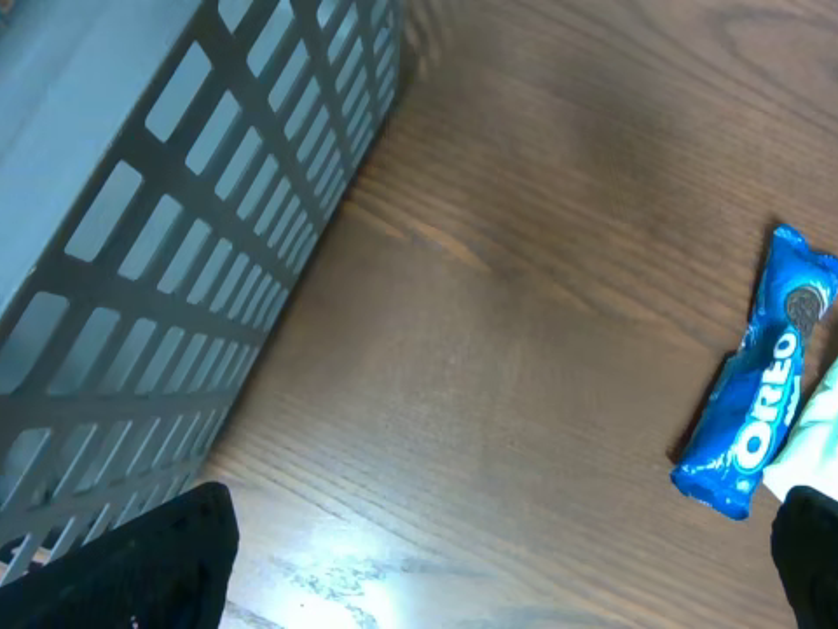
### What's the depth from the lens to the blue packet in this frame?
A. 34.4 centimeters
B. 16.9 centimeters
A

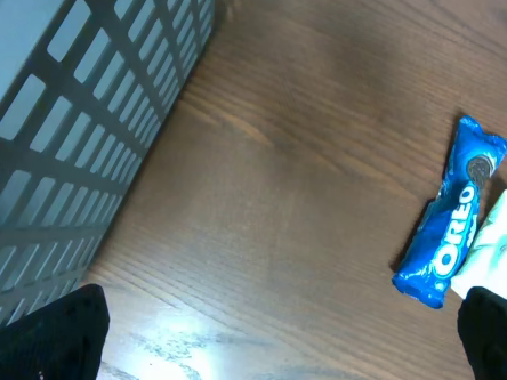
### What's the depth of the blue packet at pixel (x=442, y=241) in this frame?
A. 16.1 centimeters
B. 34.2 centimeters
B

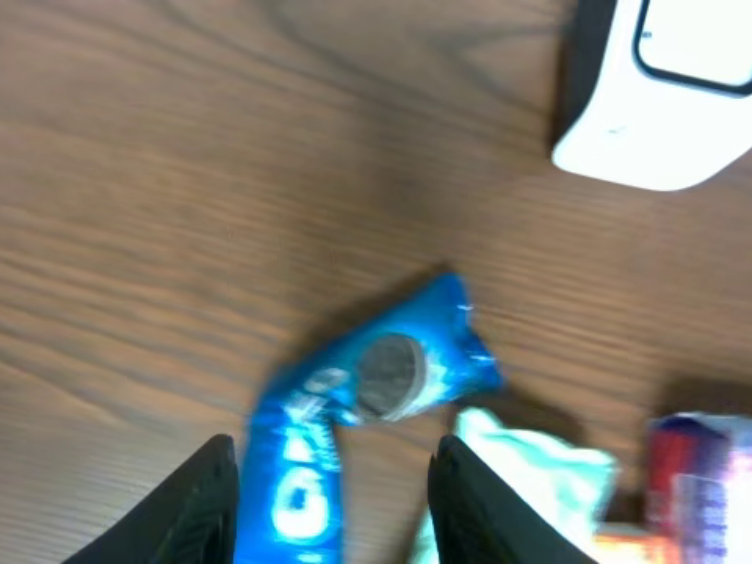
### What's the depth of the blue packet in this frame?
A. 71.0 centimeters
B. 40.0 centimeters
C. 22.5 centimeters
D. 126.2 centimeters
C

